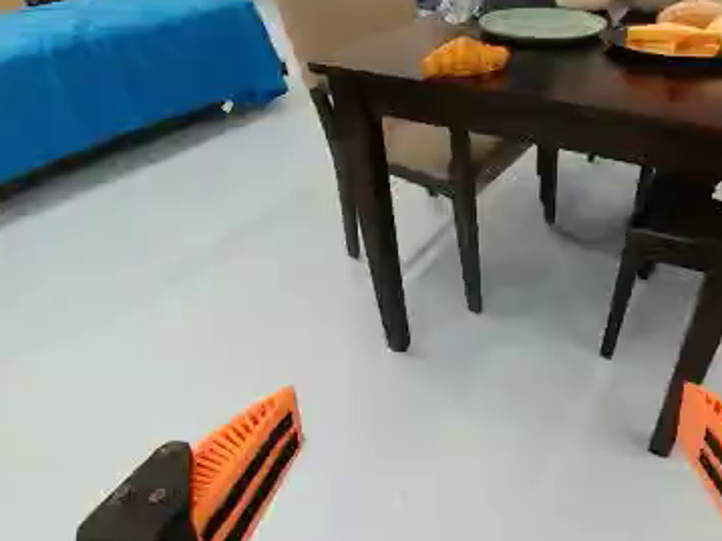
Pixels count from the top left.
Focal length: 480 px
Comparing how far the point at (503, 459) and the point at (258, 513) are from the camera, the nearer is the point at (258, 513).
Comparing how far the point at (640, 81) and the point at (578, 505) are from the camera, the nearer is the point at (640, 81).
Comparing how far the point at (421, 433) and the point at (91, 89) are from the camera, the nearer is the point at (421, 433).
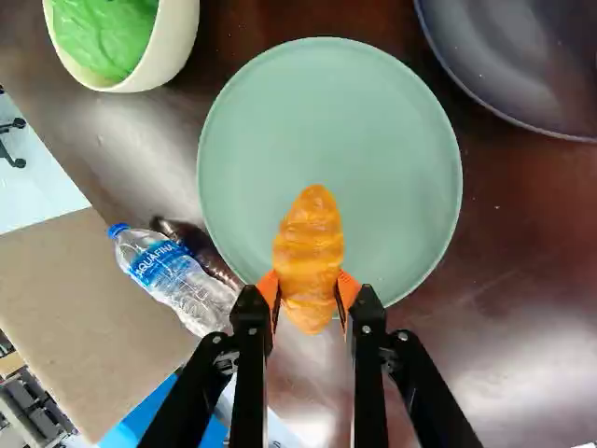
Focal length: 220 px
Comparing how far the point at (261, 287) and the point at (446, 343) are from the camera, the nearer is the point at (261, 287).
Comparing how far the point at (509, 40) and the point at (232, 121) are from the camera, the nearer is the point at (509, 40).
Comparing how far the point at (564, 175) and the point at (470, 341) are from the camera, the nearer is the point at (564, 175).
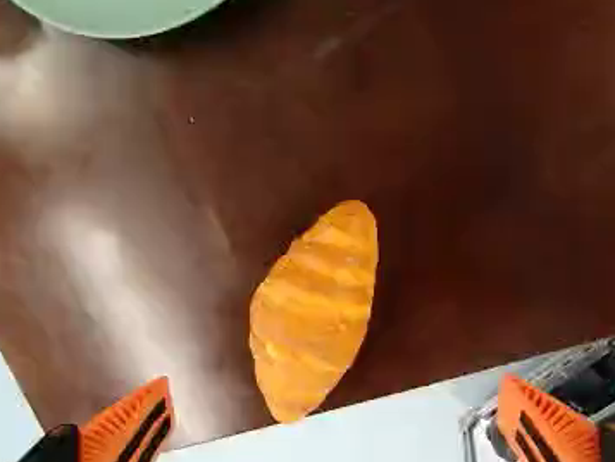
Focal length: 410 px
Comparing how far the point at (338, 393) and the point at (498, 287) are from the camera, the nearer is the point at (498, 287).
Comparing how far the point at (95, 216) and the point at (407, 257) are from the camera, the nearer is the point at (407, 257).
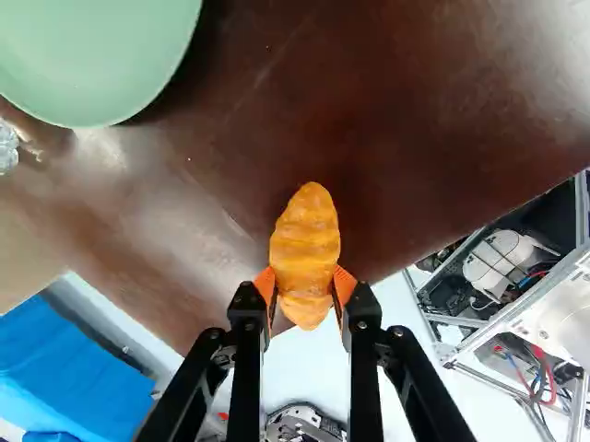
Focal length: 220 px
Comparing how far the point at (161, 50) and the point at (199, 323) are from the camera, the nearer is the point at (161, 50).
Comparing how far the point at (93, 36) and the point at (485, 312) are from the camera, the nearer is the point at (93, 36).
